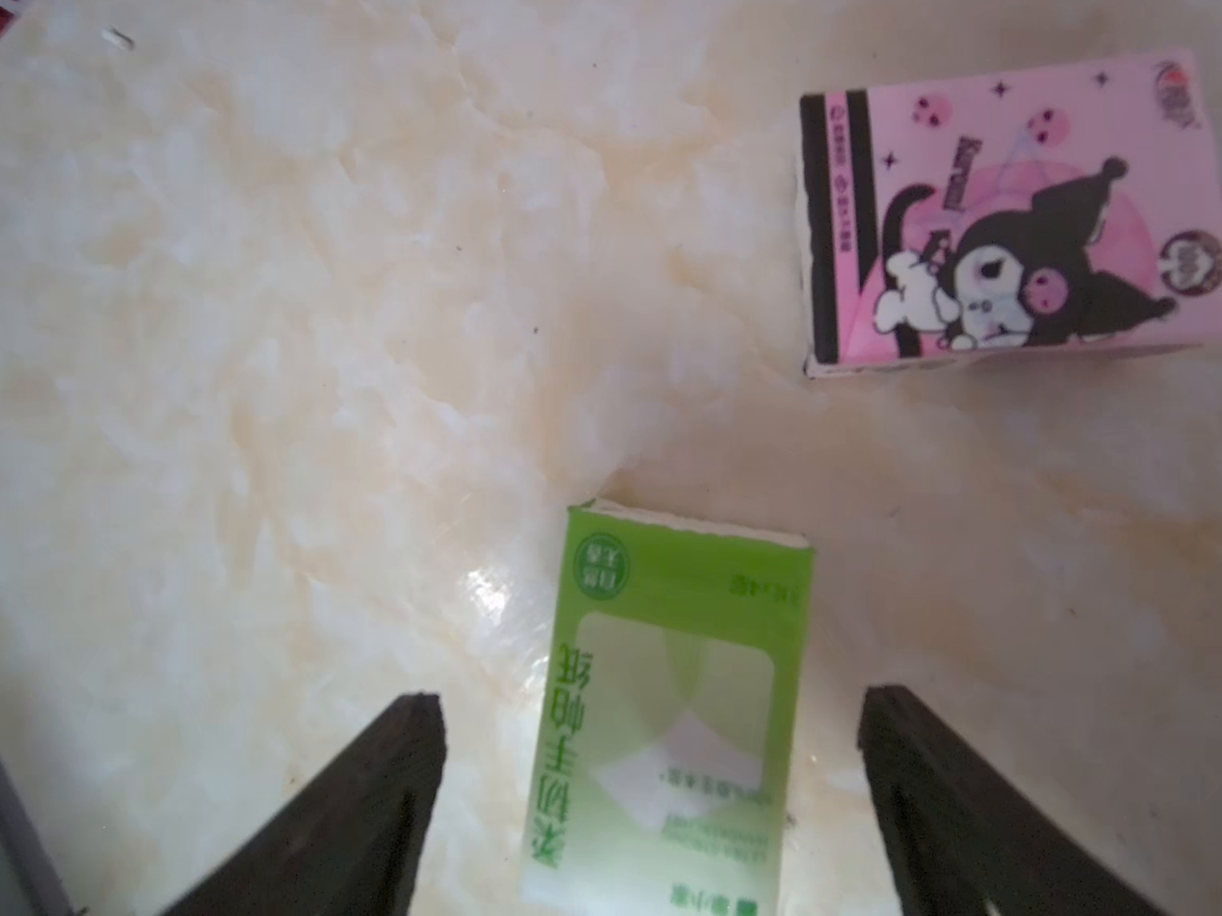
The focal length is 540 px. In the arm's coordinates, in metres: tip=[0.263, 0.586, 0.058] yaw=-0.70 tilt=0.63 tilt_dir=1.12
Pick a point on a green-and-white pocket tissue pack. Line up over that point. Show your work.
Green-and-white pocket tissue pack: pixel (670, 705)
Where the gripper would land: (654, 717)
Gap right in the image ≈ 0.004 m
Gap up in the image ≈ 0.002 m
Image right, in the arm's axes = (cos(yaw), sin(yaw)) = (cos(-0.70), sin(-0.70)) = (0.765, -0.644)
Image up, in the arm's axes = (-sin(yaw), cos(yaw)) = (0.644, 0.765)
Move = gap right · image right + gap up · image up = 0.004 · (0.765, -0.644) + 0.002 · (0.644, 0.765) = (0.004, -0.001) m
Goal = tip + move = (0.263, 0.586) + (0.004, -0.001) = (0.267, 0.585) m
Distance to move = √(0.004² + (-0.001)²) = 0.004 m
Already lined up (within 0.02 m)? 0.004 < 0.02, so yes
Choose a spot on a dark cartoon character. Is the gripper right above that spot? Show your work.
Dark cartoon character: pixel (1011, 220)
Where the gripper would land: (654, 717)
Gap right in the image ≈ 0.069 m
Gap up in the image ≈ 0.088 m
Image right, in the arm's axes = (cos(yaw), sin(yaw)) = (cos(-0.70), sin(-0.70)) = (0.765, -0.644)
Image up, in the arm's axes = (-sin(yaw), cos(yaw)) = (0.644, 0.765)
Move = gap right · image right + gap up · image up = 0.069 · (0.765, -0.644) + 0.088 · (0.644, 0.765) = (0.109, 0.023) m
Goal = tip + move = (0.263, 0.586) + (0.109, 0.023) = (0.372, 0.609) m
Distance to move = √(0.109² + 0.023²) = 0.111 m
Lined up (within 0.02 m)? 0.111 ≥ 0.02, so no
